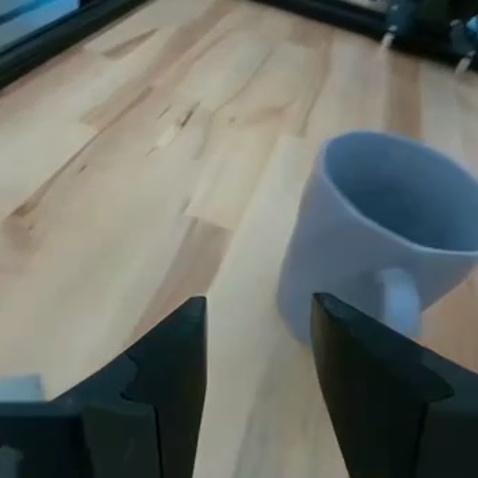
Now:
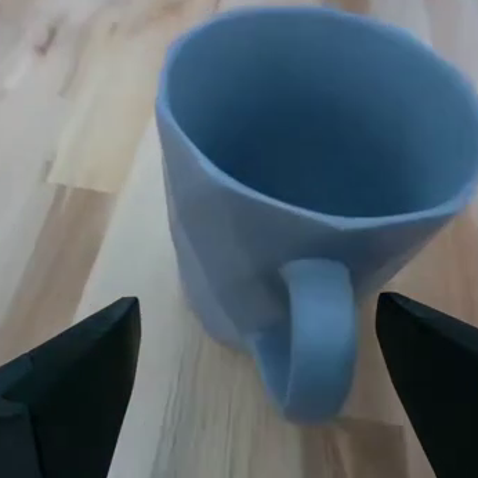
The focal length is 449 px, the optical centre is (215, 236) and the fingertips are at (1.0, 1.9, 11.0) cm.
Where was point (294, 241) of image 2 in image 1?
[386, 256]
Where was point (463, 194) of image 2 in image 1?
out of view
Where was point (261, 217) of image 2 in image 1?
[369, 239]
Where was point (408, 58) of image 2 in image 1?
[456, 177]
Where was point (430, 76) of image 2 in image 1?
[469, 190]
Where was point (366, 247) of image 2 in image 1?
[427, 268]
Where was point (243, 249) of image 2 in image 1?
[357, 259]
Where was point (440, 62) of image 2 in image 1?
[474, 180]
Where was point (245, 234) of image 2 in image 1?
[356, 249]
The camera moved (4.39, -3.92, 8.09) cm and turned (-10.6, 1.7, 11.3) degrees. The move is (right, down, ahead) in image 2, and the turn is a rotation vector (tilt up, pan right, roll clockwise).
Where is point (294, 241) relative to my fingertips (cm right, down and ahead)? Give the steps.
Match in image 1: (386, 256)
Lens distortion: small
Without the rotation = (386, 256) rotated by (10.6, -1.7, -11.3) degrees = (366, 140)
Parallax in y = 140 - 241 = -101 px
Pixels from centre = 140 - 236 = -96 px
Depth = (focal length · move down - pixels from centre · move ahead) / parallax = (449 · (-3.92) - (-96) · 8.09) / (-101) = (-1760.08 - (-776.64)) / (-101) = -983.44 / (-101) = 9.7 cm
Right of the camera = (x - centre x) · depth / focal length = (294 - 215) · 9.7 / 449 = 1.7 cm
Down from the camera = (y - centre y) · depth / focal length = (241 - 236) · 9.7 / 449 = 0.1 cm
From the fingertips = (right, down, depth) - fingertips = (1.7, 0.1, 9.7) - (1.0, 1.9, 11.0) = (0.7, -1.8, -1.3) cm
Between the fingers? no
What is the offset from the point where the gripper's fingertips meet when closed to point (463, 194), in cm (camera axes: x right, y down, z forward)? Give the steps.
Match in image 1: out of view, so can't triangulate
Estimated depth ≈ 9.7 cm
Right of the camera = (x - centre x) · depth / focal length = (463 - 215) · 9.7 / 449 = 5.4 cm
Down from the camera = (y - centre y) · depth / focal length = (194 - 236) · 9.7 / 449 = -0.9 cm
From the fingertips = (right, down, depth) - fingertips = (5.4, -0.9, 9.7) - (1.0, 1.9, 11.0) = (4.4, -2.8, -1.3) cm
Between the fingers? no
